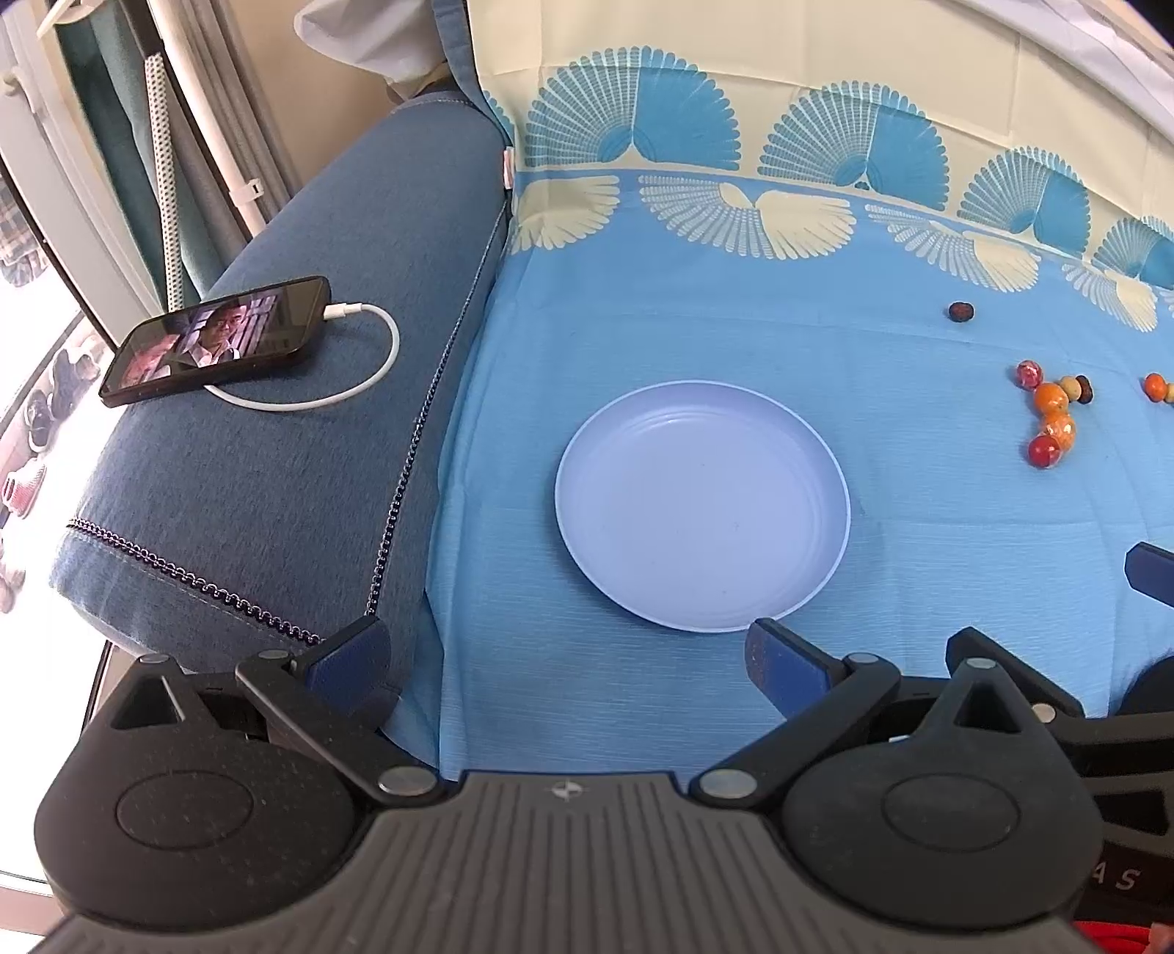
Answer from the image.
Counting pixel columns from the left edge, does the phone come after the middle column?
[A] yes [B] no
B
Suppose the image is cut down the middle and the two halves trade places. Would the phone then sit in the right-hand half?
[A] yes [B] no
A
